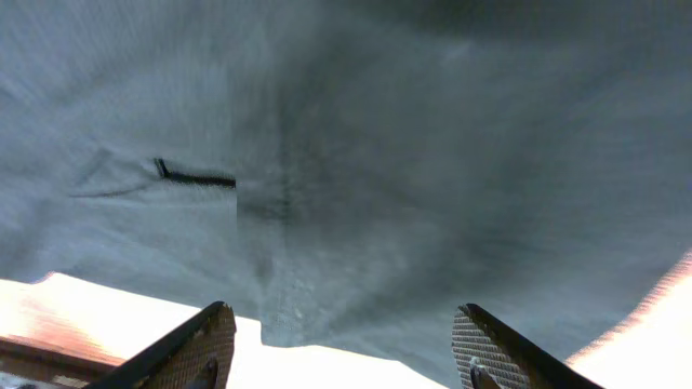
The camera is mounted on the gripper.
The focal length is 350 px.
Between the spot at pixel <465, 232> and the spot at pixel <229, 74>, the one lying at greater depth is the spot at pixel <465, 232>.
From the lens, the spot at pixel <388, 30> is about 12 cm away.
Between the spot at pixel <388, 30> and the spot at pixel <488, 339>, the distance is 10 cm.
